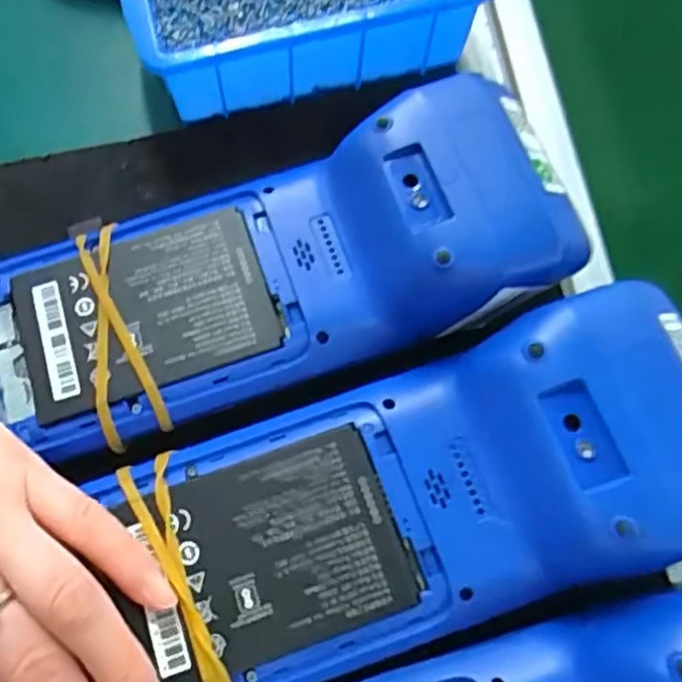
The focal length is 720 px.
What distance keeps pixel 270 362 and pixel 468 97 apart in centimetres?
11.7

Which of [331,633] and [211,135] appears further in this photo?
[211,135]

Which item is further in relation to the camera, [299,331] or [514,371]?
[299,331]

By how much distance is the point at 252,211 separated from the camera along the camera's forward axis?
0.882 ft

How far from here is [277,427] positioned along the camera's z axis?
250 mm

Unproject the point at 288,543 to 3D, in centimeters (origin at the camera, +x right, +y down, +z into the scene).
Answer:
(-1.7, 6.3, 23.6)

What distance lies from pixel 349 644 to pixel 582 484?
8.6 centimetres

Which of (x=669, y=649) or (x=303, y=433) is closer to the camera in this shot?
(x=669, y=649)

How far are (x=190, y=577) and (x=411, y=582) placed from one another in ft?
0.23

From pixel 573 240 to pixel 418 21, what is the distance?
0.11m

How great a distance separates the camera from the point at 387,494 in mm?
243

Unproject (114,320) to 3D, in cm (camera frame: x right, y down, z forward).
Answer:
(-8.1, -0.8, 25.3)

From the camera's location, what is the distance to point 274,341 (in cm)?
25.7

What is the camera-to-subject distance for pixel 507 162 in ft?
0.80

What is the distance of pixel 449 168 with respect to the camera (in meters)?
0.24

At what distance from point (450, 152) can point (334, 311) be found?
68 millimetres

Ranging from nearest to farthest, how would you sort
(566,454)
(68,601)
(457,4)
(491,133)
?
(68,601) → (566,454) → (491,133) → (457,4)

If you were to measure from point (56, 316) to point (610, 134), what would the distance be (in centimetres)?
74.4

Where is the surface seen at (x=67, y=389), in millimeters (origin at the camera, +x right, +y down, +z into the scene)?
(-96, 17, 248)

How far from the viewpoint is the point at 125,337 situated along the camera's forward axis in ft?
0.83

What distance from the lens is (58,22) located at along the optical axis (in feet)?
1.10

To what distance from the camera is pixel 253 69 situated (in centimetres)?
27.7

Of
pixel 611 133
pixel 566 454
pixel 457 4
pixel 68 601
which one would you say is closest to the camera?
pixel 68 601
